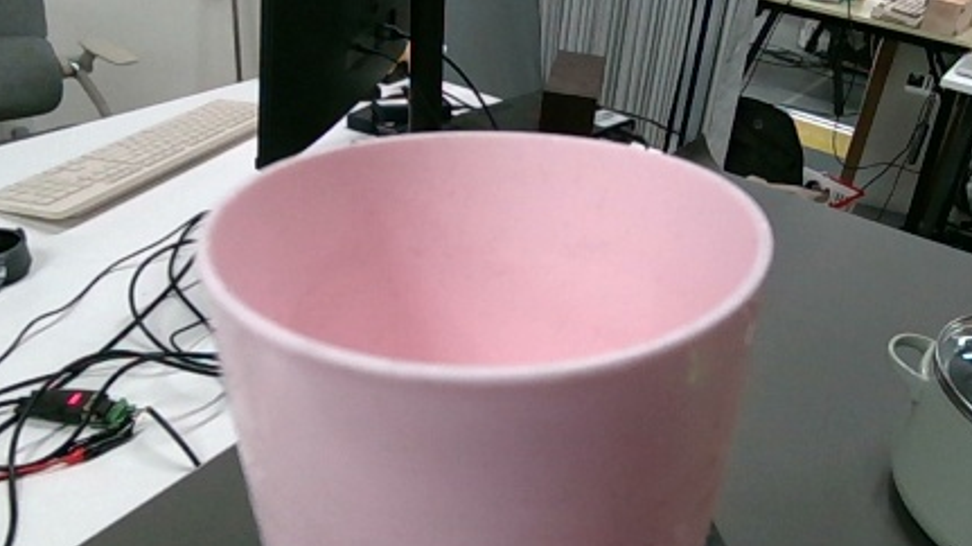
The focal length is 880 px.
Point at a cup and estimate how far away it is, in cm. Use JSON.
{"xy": [483, 332], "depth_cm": 14.6}
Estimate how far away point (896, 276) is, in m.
1.124
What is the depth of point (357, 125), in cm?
126.3
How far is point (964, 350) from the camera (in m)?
0.718
